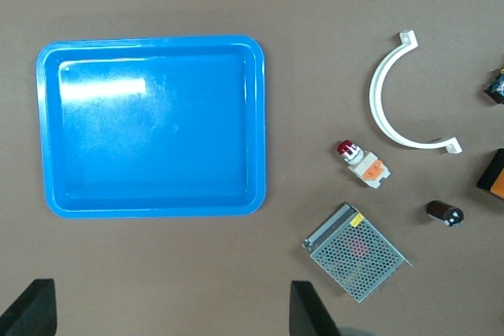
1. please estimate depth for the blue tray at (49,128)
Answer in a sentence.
The depth of the blue tray at (49,128) is 59.9 cm.
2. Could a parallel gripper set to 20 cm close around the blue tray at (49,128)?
No.
